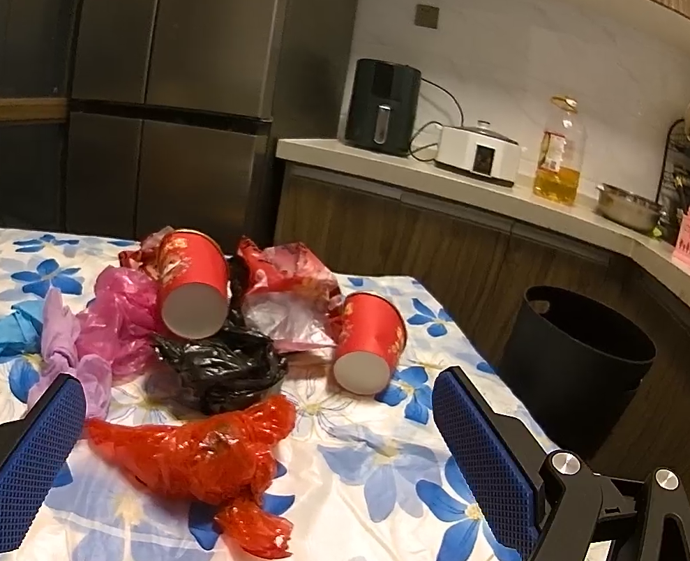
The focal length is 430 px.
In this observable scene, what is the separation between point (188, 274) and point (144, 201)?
93.2 centimetres

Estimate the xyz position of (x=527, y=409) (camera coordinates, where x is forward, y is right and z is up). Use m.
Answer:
(0.500, 0.243, -0.165)

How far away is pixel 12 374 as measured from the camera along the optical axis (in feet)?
0.853

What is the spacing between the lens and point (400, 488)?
0.301 metres

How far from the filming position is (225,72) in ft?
3.029

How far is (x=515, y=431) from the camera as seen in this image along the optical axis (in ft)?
0.295

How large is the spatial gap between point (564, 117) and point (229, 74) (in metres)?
1.035

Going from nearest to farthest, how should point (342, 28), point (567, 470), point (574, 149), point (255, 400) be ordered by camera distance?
point (567, 470) < point (255, 400) < point (574, 149) < point (342, 28)

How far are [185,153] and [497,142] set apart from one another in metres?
0.892

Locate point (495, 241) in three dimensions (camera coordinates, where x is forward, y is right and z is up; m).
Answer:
(1.028, 0.384, 0.092)

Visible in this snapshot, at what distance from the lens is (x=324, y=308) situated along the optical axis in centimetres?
39.2

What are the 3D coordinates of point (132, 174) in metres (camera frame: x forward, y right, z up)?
(1.078, -0.599, 0.303)

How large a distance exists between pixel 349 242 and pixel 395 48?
33.23 inches

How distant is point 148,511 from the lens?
21.5 cm

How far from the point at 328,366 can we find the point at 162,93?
0.929 m

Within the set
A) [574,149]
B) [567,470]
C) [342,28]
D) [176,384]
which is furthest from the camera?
[342,28]

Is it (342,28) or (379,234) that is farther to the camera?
(342,28)

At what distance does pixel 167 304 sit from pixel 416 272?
0.862 m

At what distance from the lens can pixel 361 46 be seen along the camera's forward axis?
4.771 feet

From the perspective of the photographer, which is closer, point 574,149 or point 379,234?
point 379,234

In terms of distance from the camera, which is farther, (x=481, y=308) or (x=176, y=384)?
(x=481, y=308)

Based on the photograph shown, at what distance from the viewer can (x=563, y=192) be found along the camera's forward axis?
1.237 m

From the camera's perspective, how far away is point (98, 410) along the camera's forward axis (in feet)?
0.858
